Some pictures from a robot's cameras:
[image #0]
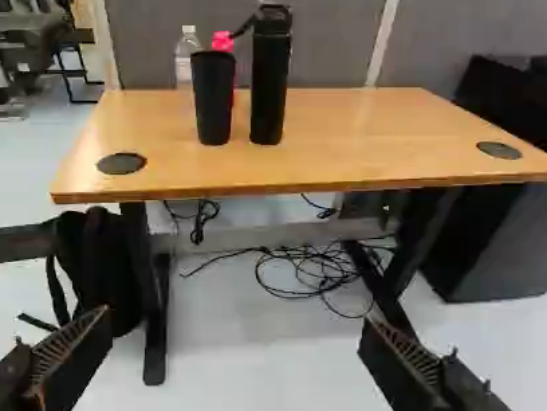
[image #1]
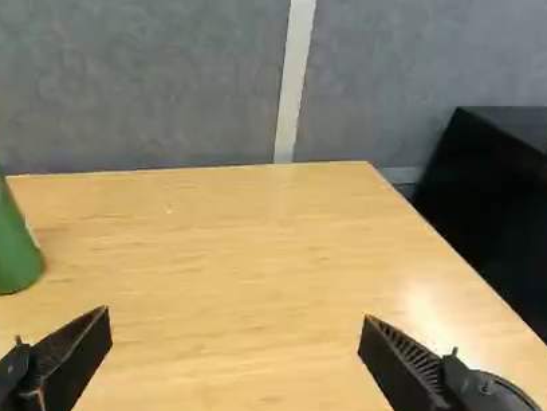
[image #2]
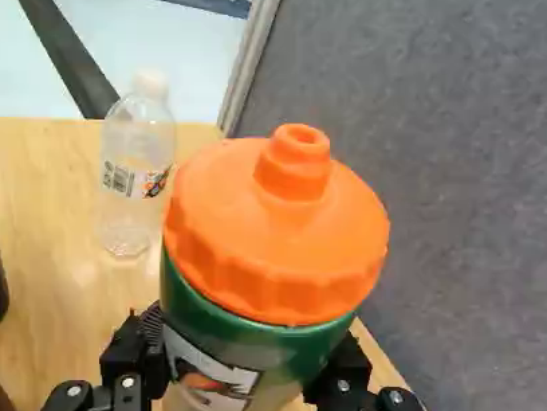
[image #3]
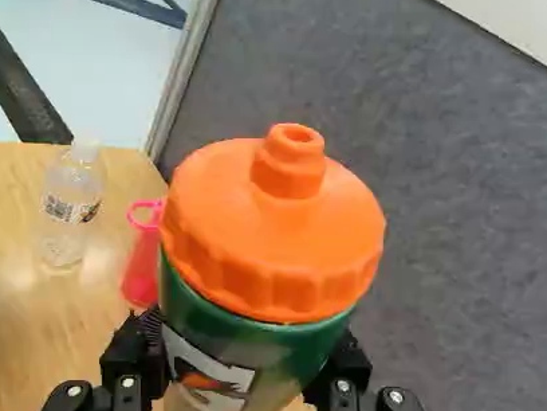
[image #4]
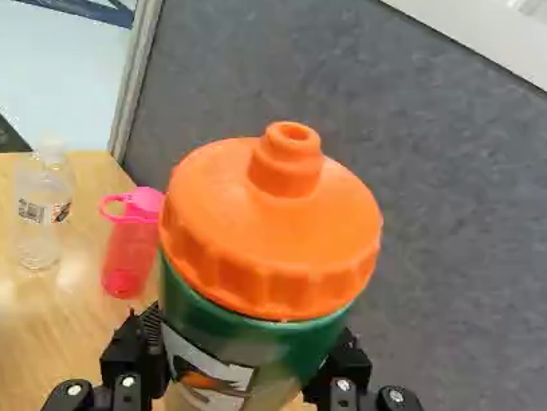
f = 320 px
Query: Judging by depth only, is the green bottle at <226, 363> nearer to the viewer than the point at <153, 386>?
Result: Yep
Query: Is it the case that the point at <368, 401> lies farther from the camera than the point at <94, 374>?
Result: Nope
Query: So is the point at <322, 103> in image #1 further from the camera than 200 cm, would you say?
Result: Nope
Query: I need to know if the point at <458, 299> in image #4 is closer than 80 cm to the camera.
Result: Yep
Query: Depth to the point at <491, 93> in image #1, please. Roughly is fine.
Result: ~75 cm
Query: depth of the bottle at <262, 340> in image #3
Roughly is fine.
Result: ~8 cm
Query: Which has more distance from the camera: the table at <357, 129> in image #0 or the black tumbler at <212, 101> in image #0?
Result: The table
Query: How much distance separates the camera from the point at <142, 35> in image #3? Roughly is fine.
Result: ~339 cm
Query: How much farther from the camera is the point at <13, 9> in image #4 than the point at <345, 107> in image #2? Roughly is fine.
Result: 241 cm
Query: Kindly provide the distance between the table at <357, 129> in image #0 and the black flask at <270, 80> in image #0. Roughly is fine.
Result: ~29 cm
